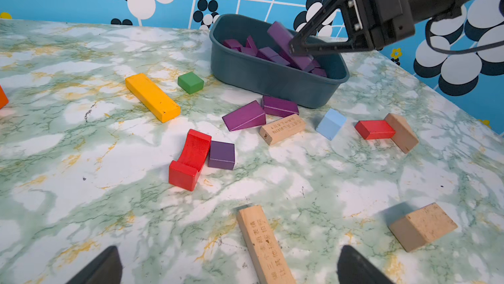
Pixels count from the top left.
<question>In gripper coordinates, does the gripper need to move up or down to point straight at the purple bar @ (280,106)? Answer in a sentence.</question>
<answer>Go down.</answer>
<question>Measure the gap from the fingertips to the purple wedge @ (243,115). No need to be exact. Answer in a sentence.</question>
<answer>I'd put it at 25 centimetres.</answer>
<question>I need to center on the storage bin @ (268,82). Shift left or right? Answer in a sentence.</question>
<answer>Pretty sure it's right.</answer>
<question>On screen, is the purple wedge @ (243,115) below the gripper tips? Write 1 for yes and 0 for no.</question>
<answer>0.</answer>
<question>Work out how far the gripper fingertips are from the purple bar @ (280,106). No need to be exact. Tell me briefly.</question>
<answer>About 30 centimetres from the purple bar @ (280,106).</answer>
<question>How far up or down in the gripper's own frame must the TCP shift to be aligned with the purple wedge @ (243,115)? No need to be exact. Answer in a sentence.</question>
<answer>The gripper should go 4 centimetres down.</answer>
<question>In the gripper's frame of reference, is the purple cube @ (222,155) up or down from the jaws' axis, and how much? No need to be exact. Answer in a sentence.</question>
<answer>It's 6 centimetres down in the gripper's frame.</answer>
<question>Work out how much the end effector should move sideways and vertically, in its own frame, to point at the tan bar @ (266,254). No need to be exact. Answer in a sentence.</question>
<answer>Go 4 centimetres to the right and 10 centimetres down.</answer>
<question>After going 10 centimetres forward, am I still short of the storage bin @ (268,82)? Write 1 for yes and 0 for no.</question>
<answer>1</answer>
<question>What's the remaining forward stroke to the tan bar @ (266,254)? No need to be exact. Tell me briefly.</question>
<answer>7 centimetres forward.</answer>
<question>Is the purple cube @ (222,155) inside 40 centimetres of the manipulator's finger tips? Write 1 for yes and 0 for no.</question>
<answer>1</answer>
